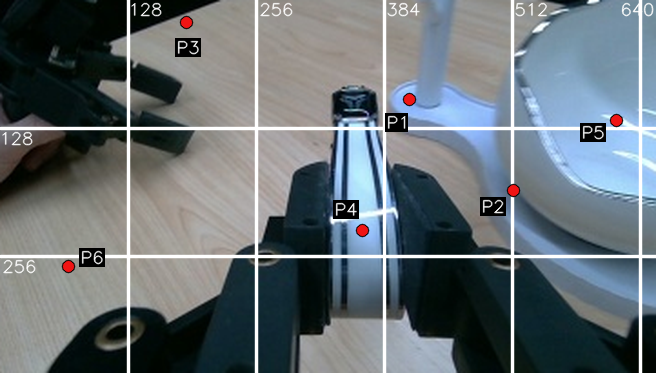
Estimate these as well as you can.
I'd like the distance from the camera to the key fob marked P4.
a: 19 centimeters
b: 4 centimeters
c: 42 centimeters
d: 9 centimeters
d
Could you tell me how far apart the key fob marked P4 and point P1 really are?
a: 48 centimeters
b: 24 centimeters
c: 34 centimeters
b
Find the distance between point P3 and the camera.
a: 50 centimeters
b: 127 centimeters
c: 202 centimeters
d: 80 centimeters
a
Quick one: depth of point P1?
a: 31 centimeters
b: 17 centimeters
a
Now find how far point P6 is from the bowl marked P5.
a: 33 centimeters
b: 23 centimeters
a
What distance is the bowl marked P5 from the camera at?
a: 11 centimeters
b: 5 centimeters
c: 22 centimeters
c
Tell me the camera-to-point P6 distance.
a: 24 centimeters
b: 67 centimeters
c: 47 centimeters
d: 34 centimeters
a
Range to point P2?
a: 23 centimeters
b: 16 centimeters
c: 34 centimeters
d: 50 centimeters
a
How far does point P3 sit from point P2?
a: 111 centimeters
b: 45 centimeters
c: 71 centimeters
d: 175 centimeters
b
